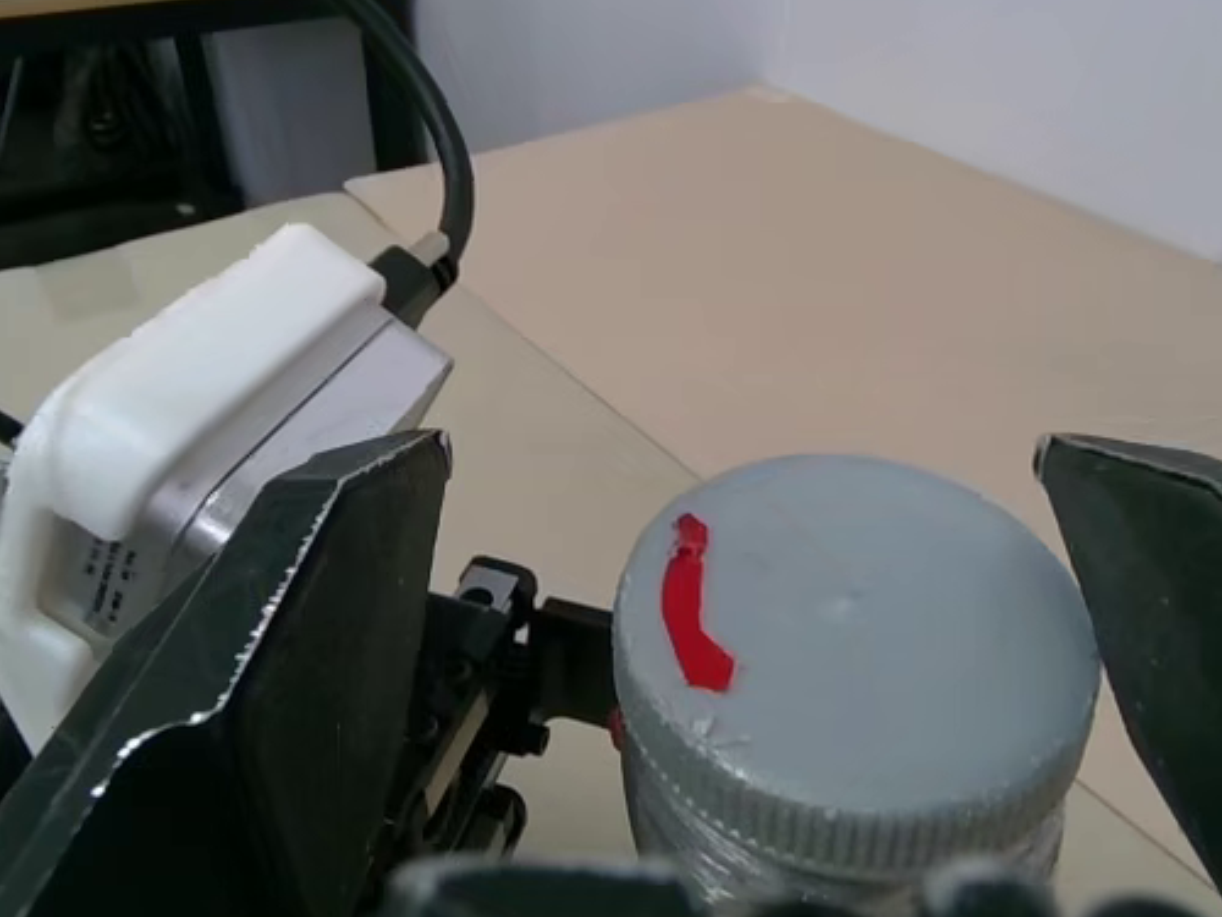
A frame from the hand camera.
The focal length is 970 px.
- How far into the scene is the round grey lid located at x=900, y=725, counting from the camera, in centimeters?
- about 8.2 cm
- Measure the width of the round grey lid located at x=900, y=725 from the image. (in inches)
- about 1.7 in
